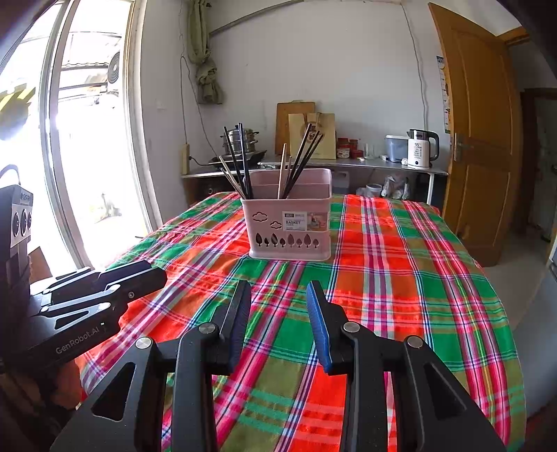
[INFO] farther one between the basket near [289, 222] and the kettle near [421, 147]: The kettle
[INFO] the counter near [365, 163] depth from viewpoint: 118.3 centimeters
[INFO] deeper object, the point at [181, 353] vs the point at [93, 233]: The point at [93, 233]
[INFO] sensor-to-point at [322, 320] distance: 8.4 centimeters
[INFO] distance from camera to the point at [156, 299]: 28.7 centimeters
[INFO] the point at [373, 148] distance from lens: 140.1 centimeters
